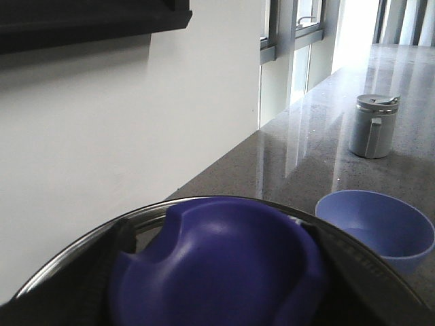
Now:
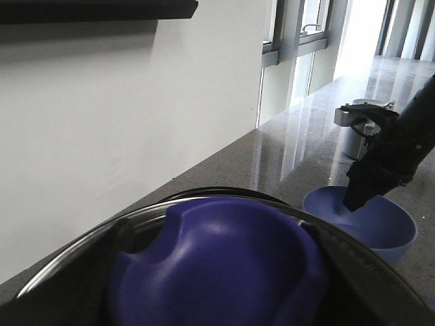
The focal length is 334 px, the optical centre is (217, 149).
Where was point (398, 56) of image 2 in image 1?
[396, 43]
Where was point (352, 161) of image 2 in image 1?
[360, 159]
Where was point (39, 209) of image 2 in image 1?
[42, 238]
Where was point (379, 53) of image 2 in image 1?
[377, 41]
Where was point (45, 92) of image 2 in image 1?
[39, 117]
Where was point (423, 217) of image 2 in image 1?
out of view
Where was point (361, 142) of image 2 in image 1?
[368, 140]
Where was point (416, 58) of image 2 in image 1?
[414, 43]
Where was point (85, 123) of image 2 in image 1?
[83, 145]
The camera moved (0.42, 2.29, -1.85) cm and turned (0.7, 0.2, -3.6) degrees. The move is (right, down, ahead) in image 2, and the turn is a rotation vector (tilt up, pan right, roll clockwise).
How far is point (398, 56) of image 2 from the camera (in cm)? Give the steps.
Same point in image 1: (396, 43)
Lens distortion: small
Corrected for the turn = (396, 43) rotated by (-0.7, -0.2, 3.6) degrees = (400, 59)
Parallax in y = 59 − 56 = 3 px, too small to triangulate
Estimated depth ≈ 218.5 cm
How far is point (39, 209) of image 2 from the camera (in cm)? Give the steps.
Same point in image 1: (42, 238)
Lens distortion: small
Corrected for the turn = (42, 238) rotated by (-0.7, -0.2, 3.6) degrees = (35, 231)
Parallax in y = 231 − 209 = 22 px
Pixels from centre = 231 − 149 = 82 px
Depth = (focal length × move down − pixels from centre × move ahead) ÷ parallax = (334 × 2.29 − 82 × (-1.85)) ÷ 22 = (764.86 − (-151.7)) ÷ 22 = 916.56 ÷ 22 = 41.7 cm
